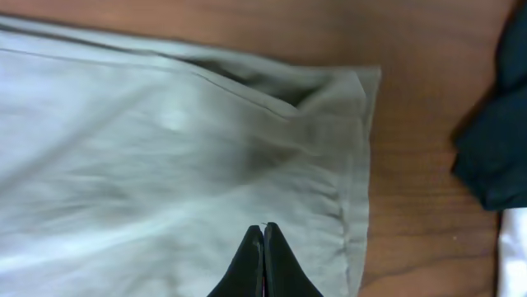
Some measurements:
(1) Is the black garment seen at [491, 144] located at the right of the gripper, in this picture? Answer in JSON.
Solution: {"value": true}
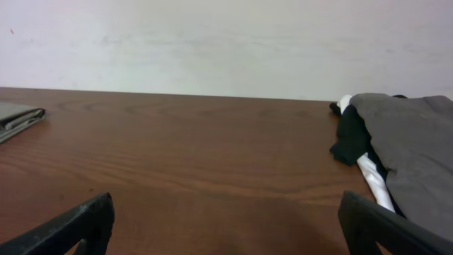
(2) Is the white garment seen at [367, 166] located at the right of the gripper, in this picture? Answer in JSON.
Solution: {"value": true}
